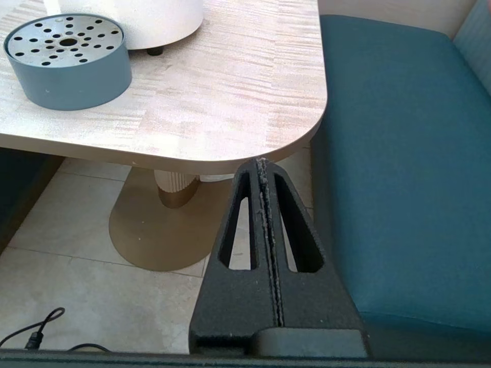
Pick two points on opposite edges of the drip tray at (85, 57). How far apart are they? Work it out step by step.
Physical span ≈ 11.9 cm
Endpoints: (15, 73), (127, 49)
Apparent span = √((127 − 15)² + (73 − 49)²) = 115 px
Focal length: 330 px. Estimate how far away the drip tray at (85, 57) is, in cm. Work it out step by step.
Depth = focal length × physical span / apparent span = 330 × 11.9 / 115 = 34.1 cm
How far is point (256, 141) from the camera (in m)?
0.367
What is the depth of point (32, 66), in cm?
33.1
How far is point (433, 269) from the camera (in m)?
0.539
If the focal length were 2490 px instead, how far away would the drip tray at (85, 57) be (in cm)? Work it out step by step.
Depth = focal length × physical span / apparent span = 2490 × 11.9 / 115 = 257.7 cm
